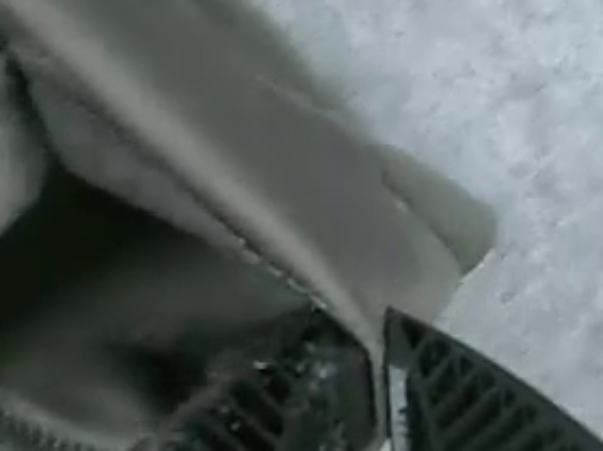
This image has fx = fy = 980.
Would point (560, 102) be farther from the viewpoint than point (225, 402)? Answer in JSON. -> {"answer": true}
Report the depth value at point (541, 285). (Unit: centimetres) Answer in JSON. -> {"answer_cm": 30.6}
How far off is point (426, 22) from whoever took this picture, in centimetres? Answer in JSON. -> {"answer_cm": 28.5}
What's the range from the camera to point (463, 335), in centimetres? Answer in JSON. -> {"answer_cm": 29.9}
Estimate depth: point (526, 374). (Unit: centimetres) Answer in JSON. -> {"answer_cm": 30.8}
